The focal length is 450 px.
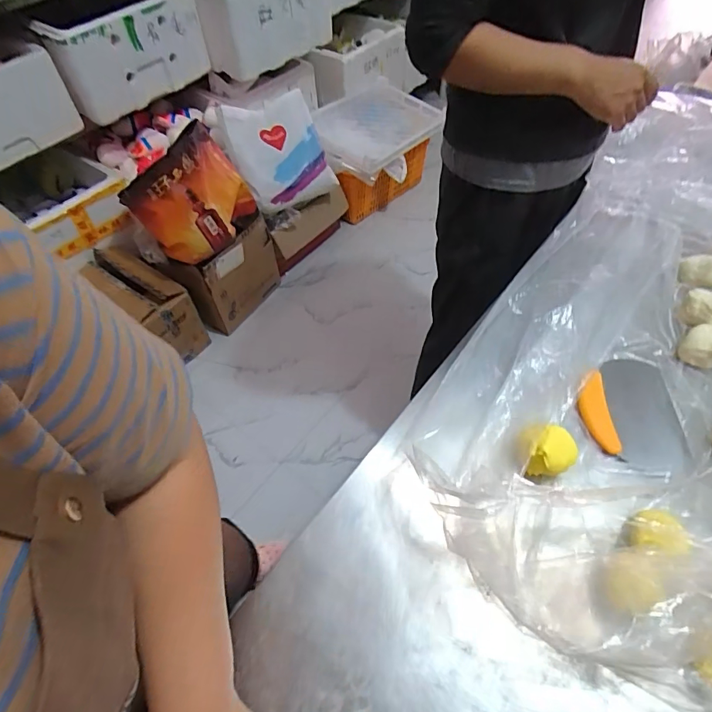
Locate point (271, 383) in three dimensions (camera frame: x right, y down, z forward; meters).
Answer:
(-0.293, 0.096, 1.562)

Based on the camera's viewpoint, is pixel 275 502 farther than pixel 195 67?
No

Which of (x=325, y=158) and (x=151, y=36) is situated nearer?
(x=151, y=36)

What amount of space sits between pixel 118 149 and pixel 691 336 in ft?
5.693

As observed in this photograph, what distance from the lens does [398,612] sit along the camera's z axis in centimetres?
44.4

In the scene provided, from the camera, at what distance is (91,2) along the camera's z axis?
1189 millimetres

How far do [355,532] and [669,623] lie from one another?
0.918 ft

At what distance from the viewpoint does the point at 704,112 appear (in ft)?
4.049

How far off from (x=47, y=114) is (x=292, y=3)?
2.764 feet

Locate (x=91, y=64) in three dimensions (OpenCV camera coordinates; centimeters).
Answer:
(-74.0, -81.6, 126.2)

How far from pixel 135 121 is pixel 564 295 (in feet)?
5.430

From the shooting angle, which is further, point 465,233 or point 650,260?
point 465,233

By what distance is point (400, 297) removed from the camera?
1.832 metres

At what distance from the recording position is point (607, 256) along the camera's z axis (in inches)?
28.28

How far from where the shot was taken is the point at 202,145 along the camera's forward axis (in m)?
1.322

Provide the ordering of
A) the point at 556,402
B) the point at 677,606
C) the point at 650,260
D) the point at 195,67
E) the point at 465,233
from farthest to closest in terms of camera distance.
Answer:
1. the point at 195,67
2. the point at 465,233
3. the point at 650,260
4. the point at 556,402
5. the point at 677,606

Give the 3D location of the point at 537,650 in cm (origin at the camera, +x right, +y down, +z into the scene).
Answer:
(16.7, 27.2, 41.6)

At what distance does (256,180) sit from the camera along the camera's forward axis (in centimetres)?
153.9

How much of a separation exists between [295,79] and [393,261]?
832 mm

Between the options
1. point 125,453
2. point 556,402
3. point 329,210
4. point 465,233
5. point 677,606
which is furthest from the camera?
point 329,210

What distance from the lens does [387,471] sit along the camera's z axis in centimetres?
52.0

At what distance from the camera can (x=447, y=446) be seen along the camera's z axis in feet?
1.728

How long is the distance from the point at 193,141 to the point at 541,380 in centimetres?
117.6
